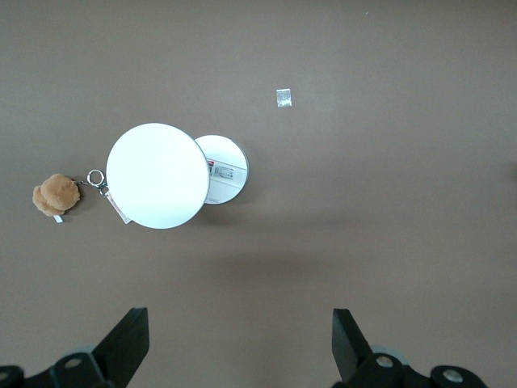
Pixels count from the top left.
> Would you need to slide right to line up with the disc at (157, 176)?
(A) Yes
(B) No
B
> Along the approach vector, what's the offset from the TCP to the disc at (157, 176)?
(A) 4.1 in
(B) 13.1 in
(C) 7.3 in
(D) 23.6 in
C
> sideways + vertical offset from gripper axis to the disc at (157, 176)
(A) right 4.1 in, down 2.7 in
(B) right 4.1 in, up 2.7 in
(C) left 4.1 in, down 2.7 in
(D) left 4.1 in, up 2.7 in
D
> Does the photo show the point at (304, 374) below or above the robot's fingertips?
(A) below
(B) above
A
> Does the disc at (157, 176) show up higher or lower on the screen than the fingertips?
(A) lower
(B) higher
B
